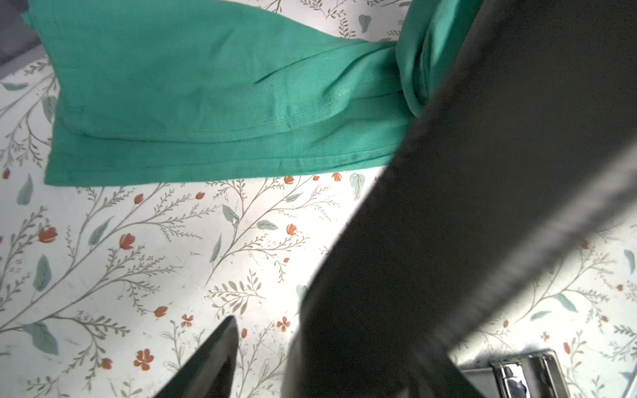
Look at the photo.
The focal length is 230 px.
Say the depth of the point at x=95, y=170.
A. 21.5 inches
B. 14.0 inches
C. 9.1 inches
C
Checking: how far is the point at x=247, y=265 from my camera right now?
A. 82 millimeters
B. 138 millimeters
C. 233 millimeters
C
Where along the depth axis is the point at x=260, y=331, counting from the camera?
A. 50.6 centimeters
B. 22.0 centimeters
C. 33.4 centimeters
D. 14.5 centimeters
B
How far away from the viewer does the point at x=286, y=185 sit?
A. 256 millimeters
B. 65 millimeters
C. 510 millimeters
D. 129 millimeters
A
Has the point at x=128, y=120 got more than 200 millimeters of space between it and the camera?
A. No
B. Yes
B
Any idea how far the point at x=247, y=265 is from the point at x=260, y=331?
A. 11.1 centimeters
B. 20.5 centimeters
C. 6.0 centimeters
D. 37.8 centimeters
C
